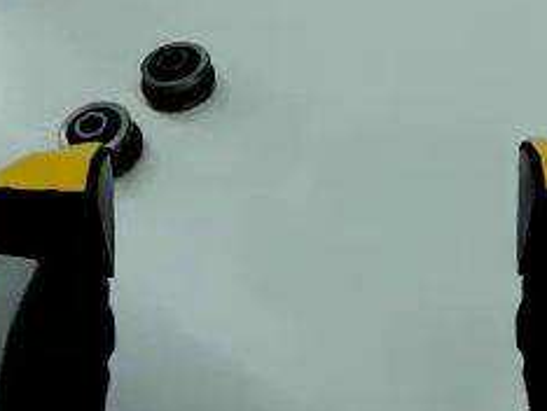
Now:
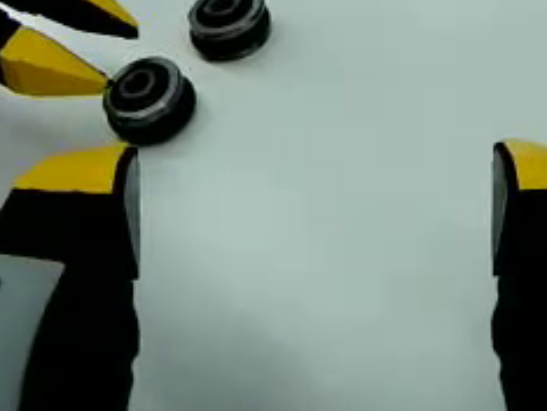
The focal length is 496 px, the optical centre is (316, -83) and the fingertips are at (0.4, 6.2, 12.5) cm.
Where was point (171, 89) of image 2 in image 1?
[122, 133]
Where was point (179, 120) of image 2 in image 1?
[128, 164]
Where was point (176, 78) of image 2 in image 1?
[126, 123]
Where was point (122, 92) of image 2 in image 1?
[77, 130]
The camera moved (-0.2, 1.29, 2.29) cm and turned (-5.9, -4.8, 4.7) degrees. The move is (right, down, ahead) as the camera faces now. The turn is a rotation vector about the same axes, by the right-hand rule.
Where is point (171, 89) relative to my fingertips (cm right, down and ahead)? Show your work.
Same point in image 1: (122, 133)
Lens distortion: too large to triangulate
Depth by eye ≈ 20.3 cm
Right of the camera ≈ -6.4 cm
Down from the camera ≈ 7.6 cm
From the fingertips = (right, down, depth) - fingertips = (-6.4, 7.6, 20.3) - (0.4, 6.2, 12.5) = (-6.8, 1.4, 7.8) cm
Between the fingers? no
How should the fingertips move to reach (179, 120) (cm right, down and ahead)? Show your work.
Same point in image 1: (128, 164)
Lens distortion: too large to triangulate
Depth by eye ≈ 20.2 cm
Right of the camera ≈ -6.1 cm
Down from the camera ≈ 9.1 cm
From the fingertips = (right, down, depth) - fingertips = (-6.1, 9.1, 20.2) - (0.4, 6.2, 12.5) = (-6.5, 2.9, 7.7) cm
Between the fingers? no
